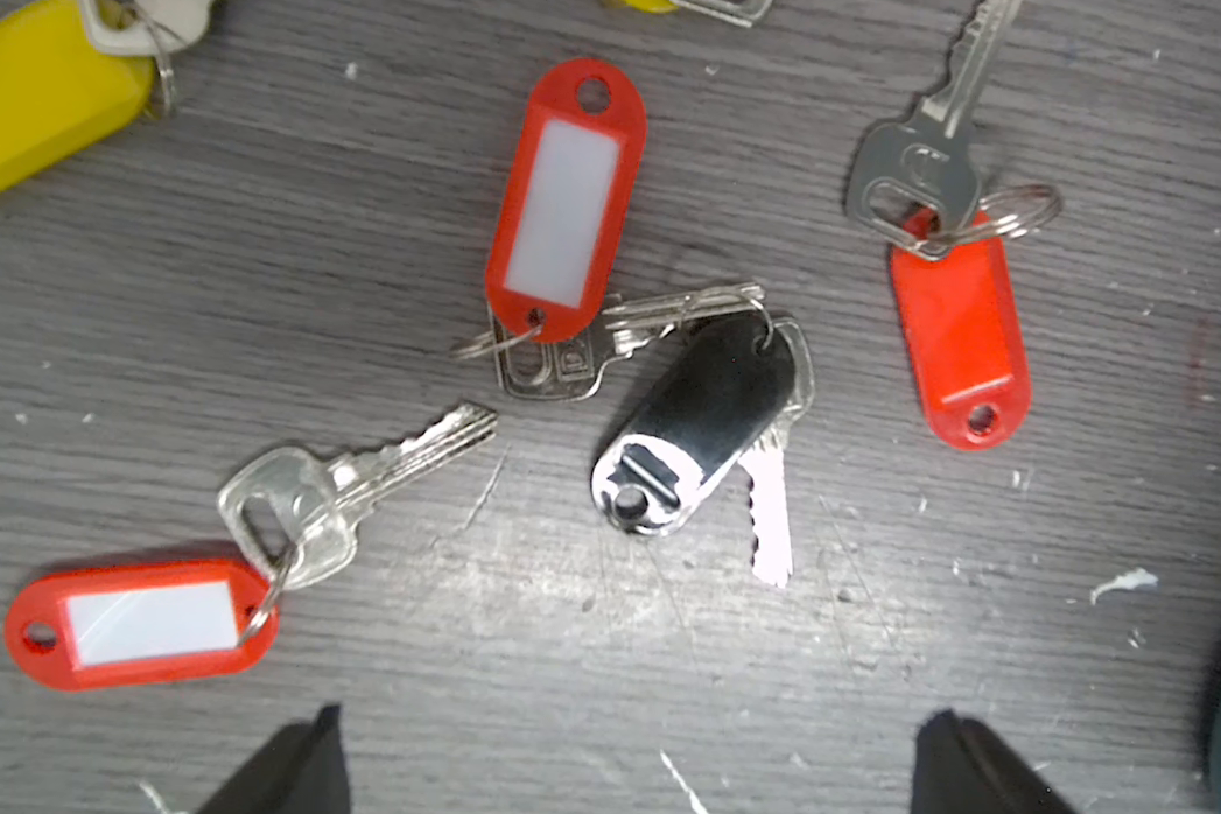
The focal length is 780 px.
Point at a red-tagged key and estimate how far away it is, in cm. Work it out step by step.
Location: (567, 195)
Opposite edges: (507, 185), (624, 215)
Size in the image = √((624 - 507)² + (215 - 185)²) = 121 px
Physical size ≈ 2.1 cm
Depth = focal length · physical size / size in the image = 780 · 2.1 / 121 = 13.5 cm
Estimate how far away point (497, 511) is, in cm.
15.5
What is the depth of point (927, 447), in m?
0.16
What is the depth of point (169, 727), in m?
0.15
